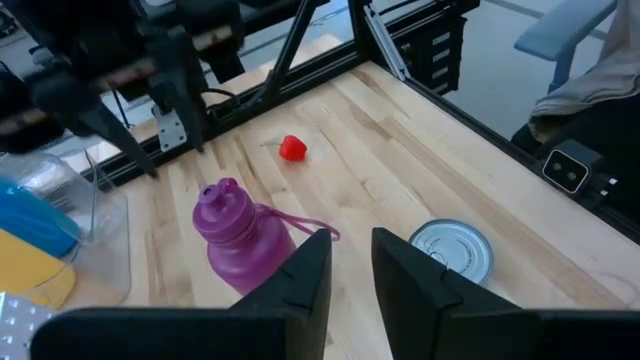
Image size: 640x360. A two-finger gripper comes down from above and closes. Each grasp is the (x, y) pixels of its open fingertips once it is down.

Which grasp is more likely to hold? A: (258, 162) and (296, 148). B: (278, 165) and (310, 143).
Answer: B

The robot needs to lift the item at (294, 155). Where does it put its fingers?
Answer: [[272, 161], [315, 145]]

